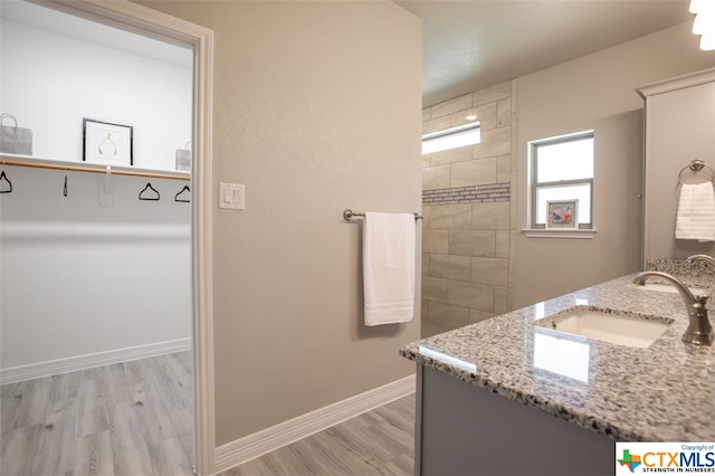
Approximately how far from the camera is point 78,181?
244 centimetres

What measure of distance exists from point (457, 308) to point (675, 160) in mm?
2063

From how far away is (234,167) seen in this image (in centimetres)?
148

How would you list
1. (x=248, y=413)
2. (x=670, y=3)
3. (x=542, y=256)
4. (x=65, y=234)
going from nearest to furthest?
(x=248, y=413) → (x=670, y=3) → (x=65, y=234) → (x=542, y=256)

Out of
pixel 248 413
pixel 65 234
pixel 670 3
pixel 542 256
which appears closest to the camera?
pixel 248 413

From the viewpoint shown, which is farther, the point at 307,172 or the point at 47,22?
the point at 47,22

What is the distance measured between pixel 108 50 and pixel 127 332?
2.23m

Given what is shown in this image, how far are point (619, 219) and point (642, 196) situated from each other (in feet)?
0.97

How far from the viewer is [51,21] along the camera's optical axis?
222 centimetres

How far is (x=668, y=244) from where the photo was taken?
1.98m

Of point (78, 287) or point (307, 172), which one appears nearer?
point (307, 172)

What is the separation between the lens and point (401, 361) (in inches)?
85.7

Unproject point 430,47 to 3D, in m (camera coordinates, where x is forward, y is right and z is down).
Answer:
(2.49, 0.56, -1.45)

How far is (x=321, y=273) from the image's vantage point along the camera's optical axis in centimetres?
178

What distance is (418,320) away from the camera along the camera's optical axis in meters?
2.26

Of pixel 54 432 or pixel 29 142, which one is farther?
pixel 29 142

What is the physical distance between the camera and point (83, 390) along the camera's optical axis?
2170mm

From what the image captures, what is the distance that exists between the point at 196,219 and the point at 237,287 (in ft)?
1.16

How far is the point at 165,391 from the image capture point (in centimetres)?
220

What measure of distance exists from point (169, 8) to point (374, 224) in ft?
4.38

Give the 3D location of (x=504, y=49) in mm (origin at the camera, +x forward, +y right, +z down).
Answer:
(2514, 1126, -1443)

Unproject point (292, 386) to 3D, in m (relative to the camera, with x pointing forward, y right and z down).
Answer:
(1.70, -0.34, 0.77)

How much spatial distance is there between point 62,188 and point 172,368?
1.56 meters
